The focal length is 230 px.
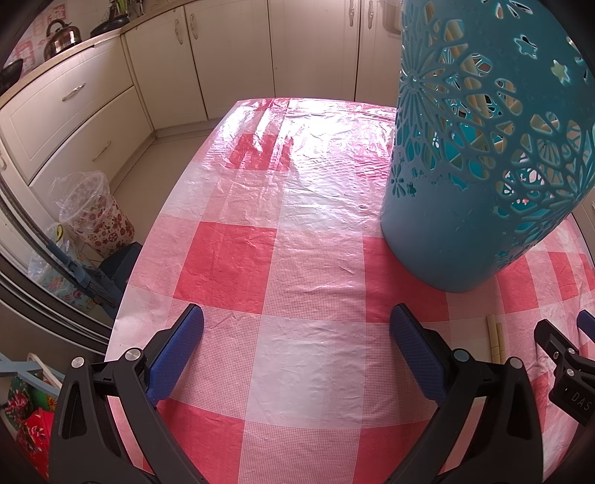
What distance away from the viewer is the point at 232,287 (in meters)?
0.121

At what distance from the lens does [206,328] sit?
107mm

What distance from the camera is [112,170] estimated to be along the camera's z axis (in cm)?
78.3

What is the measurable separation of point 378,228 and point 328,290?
0.057m

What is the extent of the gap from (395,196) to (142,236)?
83.9 centimetres

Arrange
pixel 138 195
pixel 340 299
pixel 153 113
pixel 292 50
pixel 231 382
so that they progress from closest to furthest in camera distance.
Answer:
pixel 231 382 < pixel 340 299 < pixel 292 50 < pixel 138 195 < pixel 153 113

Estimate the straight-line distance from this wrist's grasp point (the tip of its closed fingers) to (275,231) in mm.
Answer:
44

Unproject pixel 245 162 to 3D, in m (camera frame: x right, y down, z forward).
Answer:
(-0.042, -0.067, 0.180)

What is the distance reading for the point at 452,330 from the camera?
0.332 feet

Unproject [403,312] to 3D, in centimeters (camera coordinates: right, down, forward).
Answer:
(5.1, 3.3, 9.5)

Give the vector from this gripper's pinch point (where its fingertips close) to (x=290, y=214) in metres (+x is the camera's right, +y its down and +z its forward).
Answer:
(-0.003, -0.053, 0.019)

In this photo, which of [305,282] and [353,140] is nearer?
[305,282]

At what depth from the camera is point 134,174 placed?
915mm

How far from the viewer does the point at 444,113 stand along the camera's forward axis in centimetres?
5.7

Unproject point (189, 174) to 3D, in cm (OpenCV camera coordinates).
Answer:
(-8.7, -5.6, 16.9)

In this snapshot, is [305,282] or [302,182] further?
[302,182]

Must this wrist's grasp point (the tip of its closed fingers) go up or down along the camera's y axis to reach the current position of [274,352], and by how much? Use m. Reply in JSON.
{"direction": "down", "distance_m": 0.018}

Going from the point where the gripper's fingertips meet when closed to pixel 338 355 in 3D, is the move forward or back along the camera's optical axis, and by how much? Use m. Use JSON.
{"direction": "back", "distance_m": 0.031}

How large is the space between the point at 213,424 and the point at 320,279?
96 mm

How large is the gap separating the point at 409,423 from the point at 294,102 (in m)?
0.324

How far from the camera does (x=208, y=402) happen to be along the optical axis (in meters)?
0.084

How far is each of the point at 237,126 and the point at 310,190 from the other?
0.122 metres

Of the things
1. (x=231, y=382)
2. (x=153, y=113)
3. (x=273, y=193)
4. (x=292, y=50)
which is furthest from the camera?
(x=153, y=113)

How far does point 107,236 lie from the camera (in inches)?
21.69

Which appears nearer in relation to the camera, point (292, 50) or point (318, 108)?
point (318, 108)

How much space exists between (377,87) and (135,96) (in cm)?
119.4

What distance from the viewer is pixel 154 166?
3.042 feet
